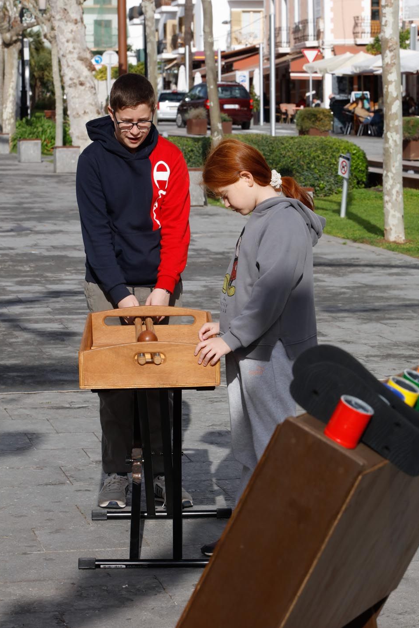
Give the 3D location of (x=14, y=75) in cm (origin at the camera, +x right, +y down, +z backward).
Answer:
(-718, -878, -3903)

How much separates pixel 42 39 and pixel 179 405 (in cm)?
7503

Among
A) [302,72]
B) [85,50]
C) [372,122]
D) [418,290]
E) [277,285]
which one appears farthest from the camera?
[302,72]

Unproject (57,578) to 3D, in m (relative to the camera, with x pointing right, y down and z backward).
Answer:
(-0.55, 0.96, -3.83)

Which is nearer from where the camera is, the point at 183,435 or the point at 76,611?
the point at 76,611

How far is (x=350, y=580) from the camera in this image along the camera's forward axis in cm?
190

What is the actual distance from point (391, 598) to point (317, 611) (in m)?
1.95

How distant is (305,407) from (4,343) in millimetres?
6688

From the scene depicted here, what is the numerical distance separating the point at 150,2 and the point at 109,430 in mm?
23535

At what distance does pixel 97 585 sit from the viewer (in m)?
3.77

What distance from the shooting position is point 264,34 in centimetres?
7522

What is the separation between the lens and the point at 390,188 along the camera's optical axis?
14.1m

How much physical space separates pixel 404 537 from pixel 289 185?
1.86 metres

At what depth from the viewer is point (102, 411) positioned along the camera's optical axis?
462cm

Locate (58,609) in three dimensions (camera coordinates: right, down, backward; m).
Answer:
(-0.50, 0.99, -3.55)

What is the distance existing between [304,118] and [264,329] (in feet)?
102

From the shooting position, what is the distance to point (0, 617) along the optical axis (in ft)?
11.4

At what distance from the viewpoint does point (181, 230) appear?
177 inches

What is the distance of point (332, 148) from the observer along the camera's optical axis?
65.5 ft

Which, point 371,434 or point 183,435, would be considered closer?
point 371,434

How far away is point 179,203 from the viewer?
449cm

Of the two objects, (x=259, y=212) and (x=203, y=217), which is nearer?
(x=259, y=212)

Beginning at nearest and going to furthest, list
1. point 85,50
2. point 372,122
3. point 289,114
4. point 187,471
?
point 187,471, point 85,50, point 372,122, point 289,114
